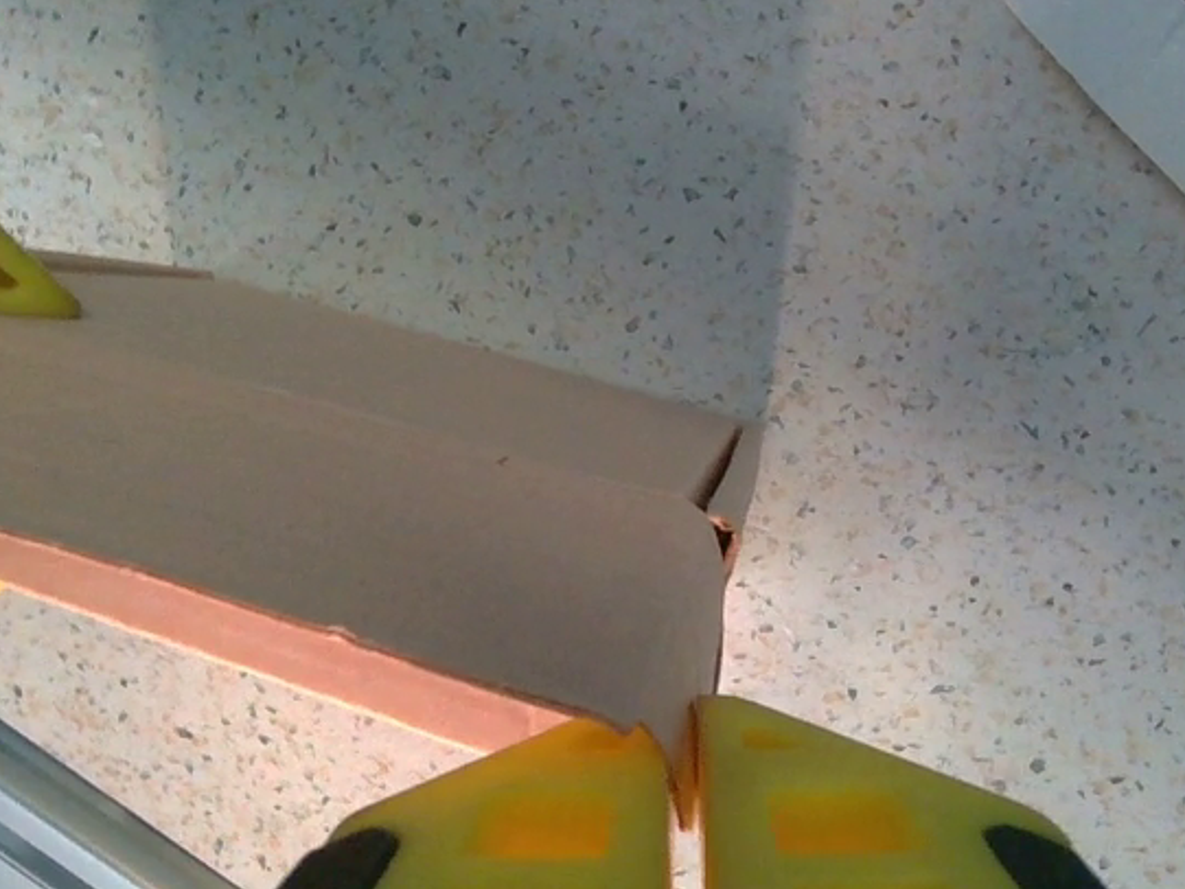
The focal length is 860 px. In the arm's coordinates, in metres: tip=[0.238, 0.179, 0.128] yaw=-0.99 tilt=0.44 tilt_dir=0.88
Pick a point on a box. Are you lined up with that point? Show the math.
Box: at (474, 544)
Where the gripper would land: (749, 541)
Gap right in the image: about -0.024 m
Gap up in the image: about 0.020 m
Image right, in the arm's axes = (cos(yaw), sin(yaw)) = (cos(-0.99), sin(-0.99)) = (0.549, -0.836)
Image up, in the arm's axes = (-sin(yaw), cos(yaw)) = (0.836, 0.549)
Move = gap right * image right + gap up * image up = -0.024 * (0.549, -0.836) + 0.020 * (0.836, 0.549) = (0.004, 0.031) m
Target = tip + move = (0.238, 0.179) + (0.004, 0.031) = (0.242, 0.210) m
Length of the move = sqrt(0.004^2 + 0.031^2) = 0.031 m
Lined up (within 0.02 m)? 0.031 >= 0.02, so no
